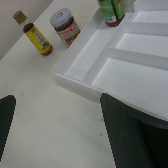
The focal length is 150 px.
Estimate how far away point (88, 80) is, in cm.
31.6
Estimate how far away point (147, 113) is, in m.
0.228
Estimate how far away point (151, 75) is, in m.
0.273
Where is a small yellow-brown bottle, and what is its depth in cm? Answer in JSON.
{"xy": [36, 35], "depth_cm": 43.3}
